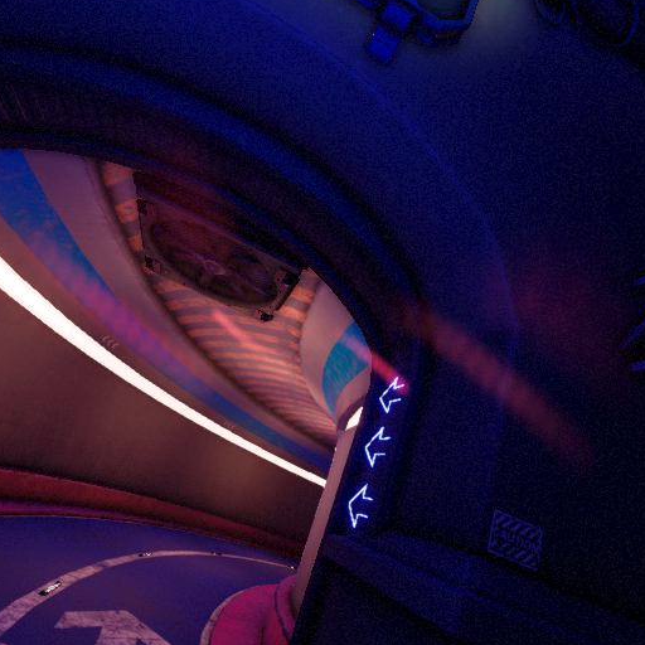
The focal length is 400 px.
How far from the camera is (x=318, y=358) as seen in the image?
18.1m

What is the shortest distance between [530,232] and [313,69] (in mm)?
5372

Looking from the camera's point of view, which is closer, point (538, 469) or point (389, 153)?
point (538, 469)

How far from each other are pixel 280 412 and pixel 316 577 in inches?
1105

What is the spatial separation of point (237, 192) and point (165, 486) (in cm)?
2683

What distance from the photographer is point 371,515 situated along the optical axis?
324 inches

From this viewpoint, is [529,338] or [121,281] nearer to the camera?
[529,338]

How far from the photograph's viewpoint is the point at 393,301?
10.8 meters

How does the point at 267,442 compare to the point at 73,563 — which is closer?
the point at 73,563

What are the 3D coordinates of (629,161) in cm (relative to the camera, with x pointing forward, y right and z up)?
(1015, 710, 370)

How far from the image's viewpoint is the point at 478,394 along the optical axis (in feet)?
24.4

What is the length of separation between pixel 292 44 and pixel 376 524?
9553 mm

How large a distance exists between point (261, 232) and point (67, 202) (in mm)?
6770

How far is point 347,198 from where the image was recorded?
1030 cm

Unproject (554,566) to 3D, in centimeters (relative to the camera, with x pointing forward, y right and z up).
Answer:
(609, 347, -367)

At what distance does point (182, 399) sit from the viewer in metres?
30.1

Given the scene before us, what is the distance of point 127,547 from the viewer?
711 inches

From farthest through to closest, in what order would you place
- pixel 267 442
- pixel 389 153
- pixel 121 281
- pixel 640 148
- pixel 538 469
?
pixel 267 442 → pixel 121 281 → pixel 640 148 → pixel 389 153 → pixel 538 469

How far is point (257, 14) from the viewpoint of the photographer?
785cm

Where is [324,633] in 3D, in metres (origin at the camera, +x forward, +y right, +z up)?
(7.47, 0.02, -6.01)

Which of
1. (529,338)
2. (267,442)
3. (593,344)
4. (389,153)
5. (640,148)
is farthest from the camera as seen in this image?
(267,442)

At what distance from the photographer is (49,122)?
33.3ft

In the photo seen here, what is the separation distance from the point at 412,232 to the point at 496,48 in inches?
179
